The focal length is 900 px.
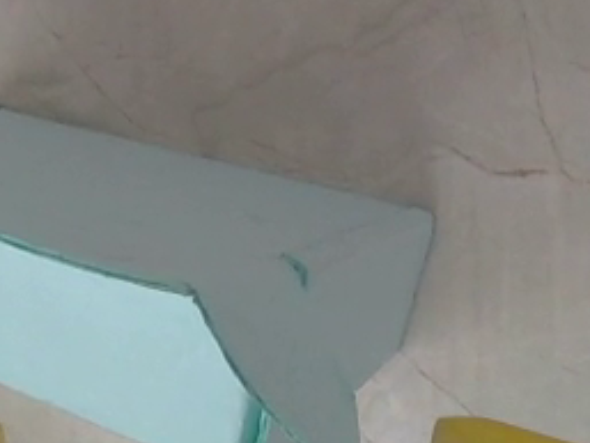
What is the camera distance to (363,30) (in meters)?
0.25

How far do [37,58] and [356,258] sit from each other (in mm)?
157

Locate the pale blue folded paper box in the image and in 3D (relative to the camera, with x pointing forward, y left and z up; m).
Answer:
[5,320], at (0.174, 0.057, -0.019)

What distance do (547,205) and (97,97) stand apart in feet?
0.46

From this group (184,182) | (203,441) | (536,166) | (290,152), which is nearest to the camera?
(203,441)

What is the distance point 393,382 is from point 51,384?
112 mm

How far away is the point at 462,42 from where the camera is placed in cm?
24.4

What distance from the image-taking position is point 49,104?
29.0cm

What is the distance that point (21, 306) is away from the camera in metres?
0.17

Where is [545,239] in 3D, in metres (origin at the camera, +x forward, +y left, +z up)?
(0.241, -0.064, -0.004)

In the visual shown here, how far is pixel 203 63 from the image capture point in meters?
0.27

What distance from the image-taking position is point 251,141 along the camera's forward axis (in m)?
0.27

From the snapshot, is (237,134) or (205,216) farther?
(237,134)

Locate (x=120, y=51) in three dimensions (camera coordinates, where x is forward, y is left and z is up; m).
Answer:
(0.279, 0.055, 0.054)

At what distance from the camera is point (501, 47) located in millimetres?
240

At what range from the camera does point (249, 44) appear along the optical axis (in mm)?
264

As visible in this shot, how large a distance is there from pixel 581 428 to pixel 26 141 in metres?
0.16

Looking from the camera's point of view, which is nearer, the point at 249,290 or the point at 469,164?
the point at 249,290
